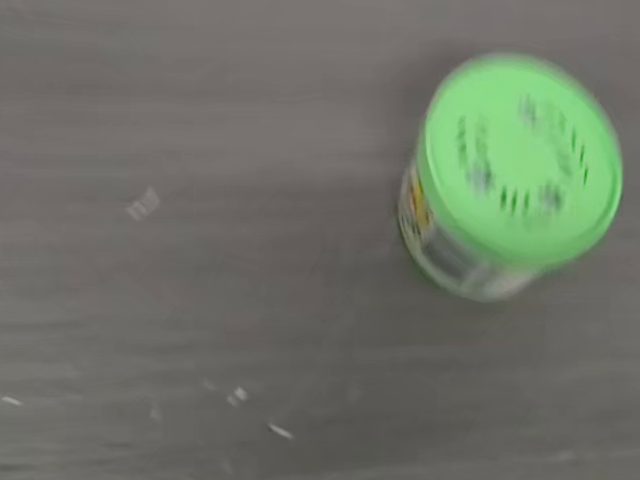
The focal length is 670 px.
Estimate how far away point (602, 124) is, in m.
0.240
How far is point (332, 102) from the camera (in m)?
0.289
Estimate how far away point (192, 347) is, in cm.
23.7
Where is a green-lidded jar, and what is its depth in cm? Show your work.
Pixel: (514, 170)
Endpoints: (413, 147), (614, 217)
Span in pixels = √((614 - 413)² + (217 - 147)²) = 213 px
Real span ≈ 7.2 cm
Depth = focal length × real span / span in pixels = 670 × 7.2 / 213 = 22.6 cm
